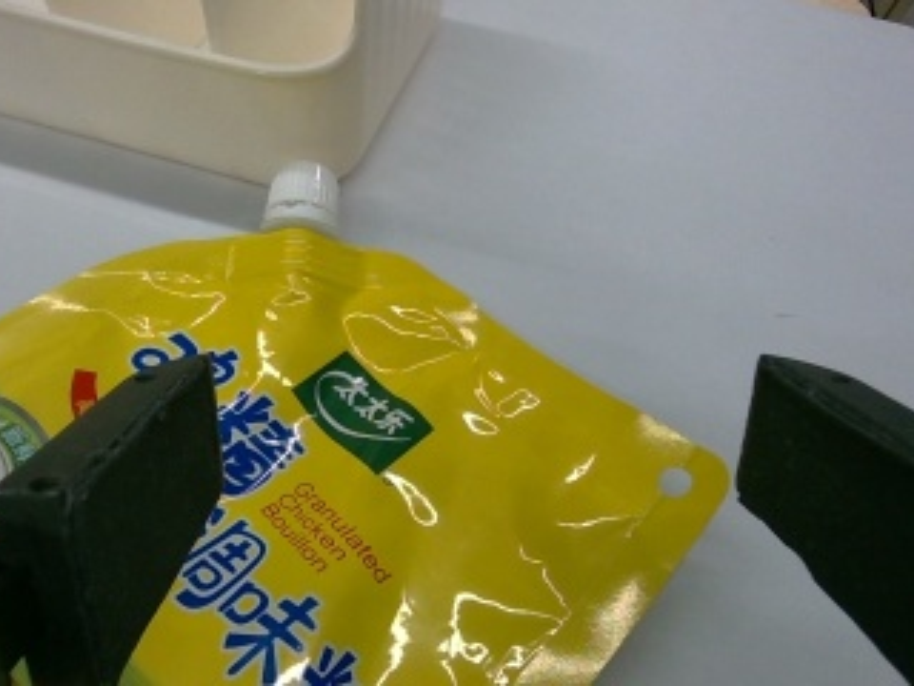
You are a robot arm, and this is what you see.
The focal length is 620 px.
What's the depth to the white screw cap at (304, 192) in inches? Just the number.
Answer: 6.7
Width of the white screw cap at (304, 192) please. Answer in inches. Just the number.
Answer: 0.7
